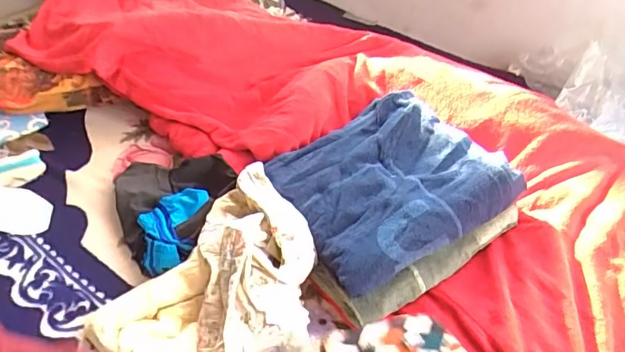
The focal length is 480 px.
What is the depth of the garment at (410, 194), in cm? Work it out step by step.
Endpoints: (318, 261), (502, 152)
True size ≈ 36.3 cm
Apparent size = sqrt((502 - 318)^2 + (261 - 152)^2) = 214 px
Depth = focal length * true size / apparent size = 480 * 36.3 / 214 = 81.4 cm
